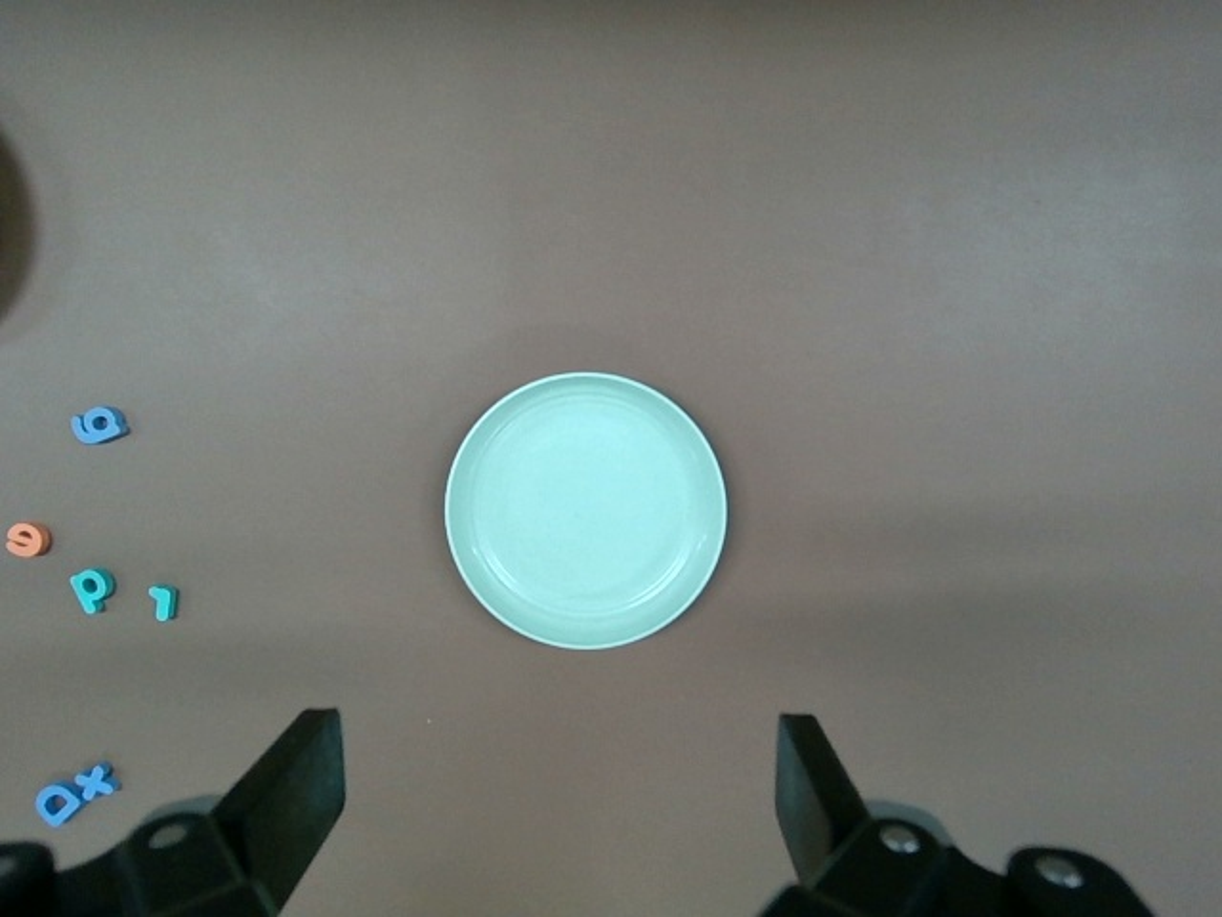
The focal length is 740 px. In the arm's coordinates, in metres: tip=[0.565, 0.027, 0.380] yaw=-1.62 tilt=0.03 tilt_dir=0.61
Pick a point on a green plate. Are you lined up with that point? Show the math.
Green plate: at (587, 509)
Going straight down, the gripper lands at: (605, 495)
Error right in the image ≈ -0.013 m
Error up in the image ≈ -0.011 m
Image right, in the arm's axes = (cos(yaw), sin(yaw)) = (cos(-1.62), sin(-1.62)) = (-0.049, -0.999)
Image up, in the arm's axes = (-sin(yaw), cos(yaw)) = (0.999, -0.049)
Move = error right × image right + error up × image up = -0.013 × (-0.049, -0.999) + (-0.011) × (0.999, -0.049) = (-0.010, 0.014) m
Target = tip + move = (0.565, 0.027) + (-0.010, 0.014) = (0.555, 0.041) m
Distance to move = √((-0.010)² + 0.014²) = 0.017 m
Lined up (within 0.02 m)? 0.017 < 0.02, so yes
